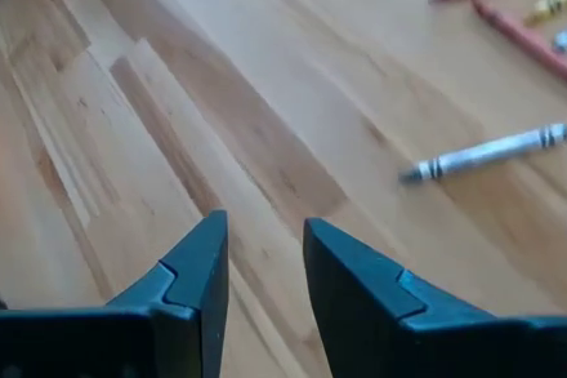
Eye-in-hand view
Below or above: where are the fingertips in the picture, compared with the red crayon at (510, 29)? Below.
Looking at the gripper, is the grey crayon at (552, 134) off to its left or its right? Right.
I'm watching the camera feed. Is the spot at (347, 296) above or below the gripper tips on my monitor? Below.
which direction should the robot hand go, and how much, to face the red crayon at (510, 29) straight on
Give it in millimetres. Right by 161 millimeters, then up by 42 millimeters.
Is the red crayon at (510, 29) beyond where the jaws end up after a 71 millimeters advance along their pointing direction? Yes.
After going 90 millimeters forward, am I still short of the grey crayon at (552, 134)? Yes.
